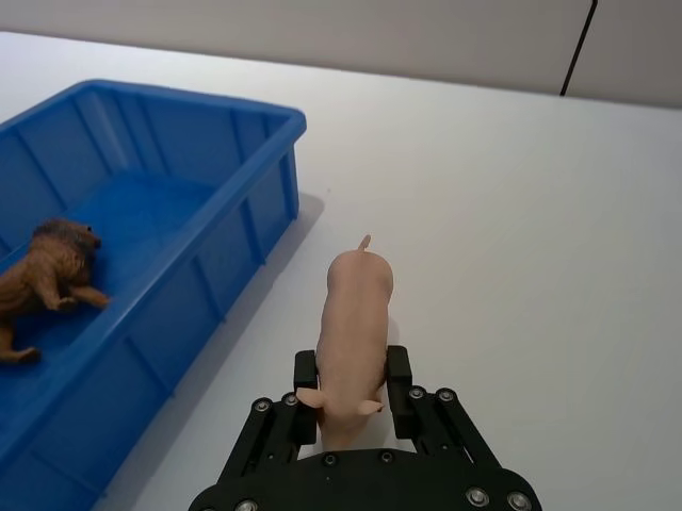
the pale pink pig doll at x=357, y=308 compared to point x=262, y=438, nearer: Point x=262, y=438
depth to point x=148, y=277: 16.9cm
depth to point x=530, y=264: 26.3cm
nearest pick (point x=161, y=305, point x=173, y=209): Point x=161, y=305
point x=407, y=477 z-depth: 10.4cm
